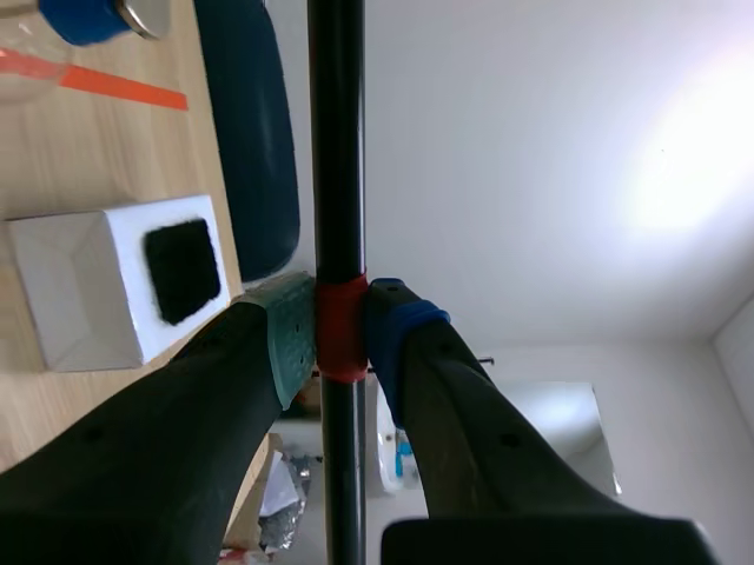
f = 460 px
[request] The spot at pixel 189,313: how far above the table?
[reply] 0.085 meters
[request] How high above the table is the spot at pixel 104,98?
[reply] 0.000 meters
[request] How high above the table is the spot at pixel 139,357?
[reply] 0.078 meters
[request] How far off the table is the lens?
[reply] 0.285 meters
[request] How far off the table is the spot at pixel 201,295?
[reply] 0.085 meters
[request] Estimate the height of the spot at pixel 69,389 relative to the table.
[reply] 0.000 meters
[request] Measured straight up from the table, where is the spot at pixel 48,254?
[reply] 0.025 meters
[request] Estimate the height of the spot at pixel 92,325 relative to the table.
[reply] 0.046 meters
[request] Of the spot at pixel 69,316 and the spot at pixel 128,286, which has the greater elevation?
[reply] The spot at pixel 128,286
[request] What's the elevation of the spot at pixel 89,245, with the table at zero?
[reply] 0.058 meters
